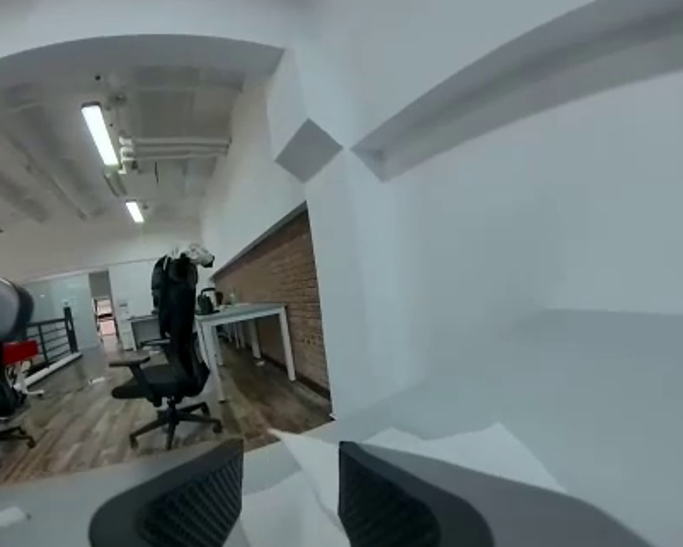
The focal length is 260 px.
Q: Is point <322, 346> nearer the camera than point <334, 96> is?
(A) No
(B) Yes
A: A
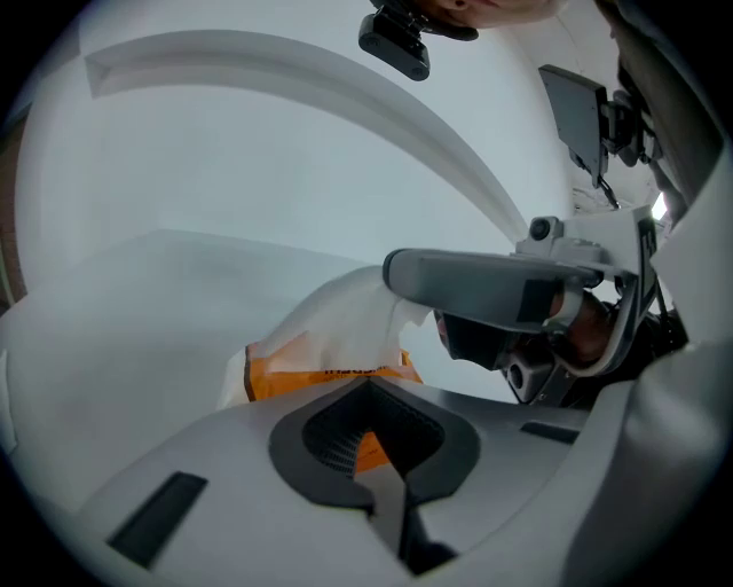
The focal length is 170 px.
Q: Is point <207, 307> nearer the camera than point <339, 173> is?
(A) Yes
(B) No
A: A
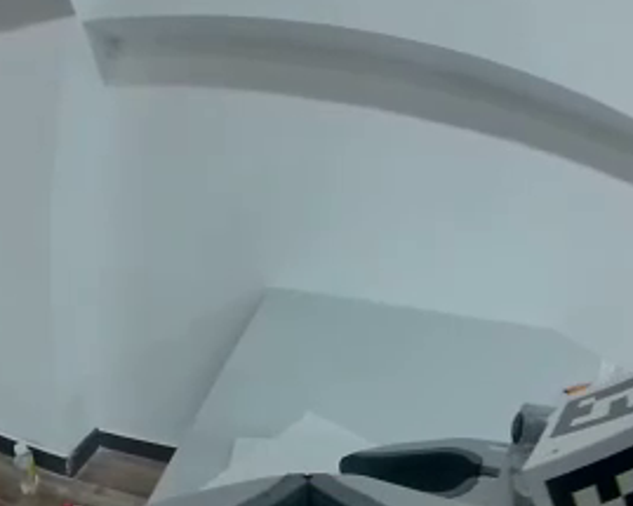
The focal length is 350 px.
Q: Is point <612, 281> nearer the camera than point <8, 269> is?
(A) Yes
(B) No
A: B
